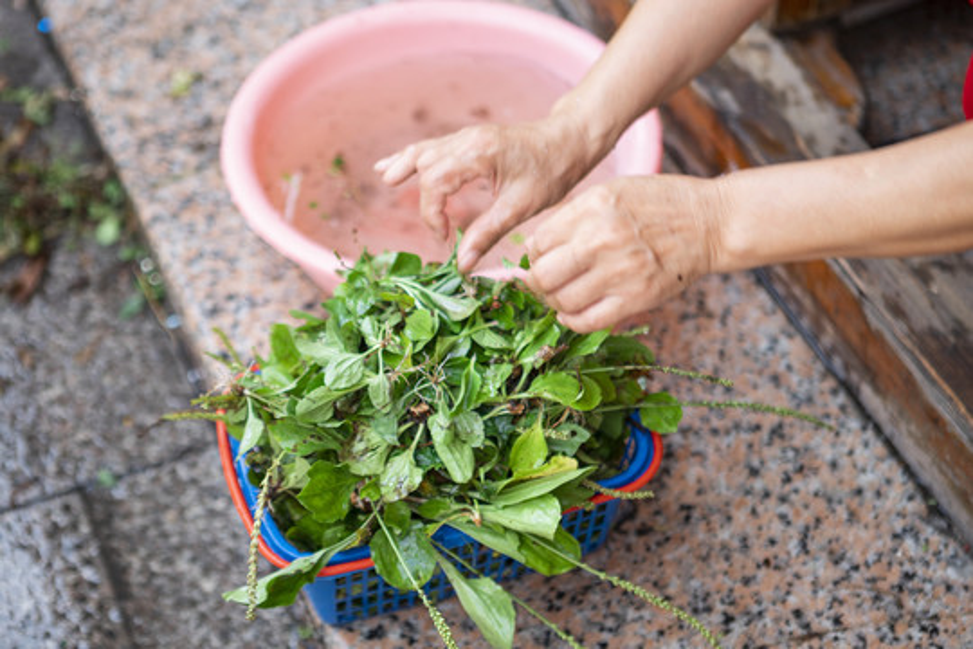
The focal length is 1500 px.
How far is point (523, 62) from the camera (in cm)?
144.6
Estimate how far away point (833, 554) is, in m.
1.224
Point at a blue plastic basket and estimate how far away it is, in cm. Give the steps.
Location: (381, 597)
Opposite edges: (265, 557), (651, 478)
Size in pixels = sqrt((651 - 265)**2 + (557 - 478)**2) = 394 px
Real size ~ 28.9 cm
Depth = focal length * real size / size in pixels = 1500 * 28.9 / 394 = 110.0 cm
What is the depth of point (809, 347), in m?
1.362
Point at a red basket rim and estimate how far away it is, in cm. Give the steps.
Location: (368, 559)
Opposite edges: (235, 505), (653, 476)
Size in pixels = sqrt((653 - 235)**2 + (505 - 476)**2) = 419 px
Real size ~ 29.3 cm
Depth = focal length * real size / size in pixels = 1500 * 29.3 / 419 = 104.9 cm
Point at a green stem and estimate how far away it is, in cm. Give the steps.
Location: (256, 538)
Opposite edges: (247, 621), (274, 457)
Size in pixels = sqrt((274 - 247)**2 + (621 - 457)**2) = 166 px
Real size ~ 10.9 cm
Depth = focal length * real size / size in pixels = 1500 * 10.9 / 166 = 98.5 cm
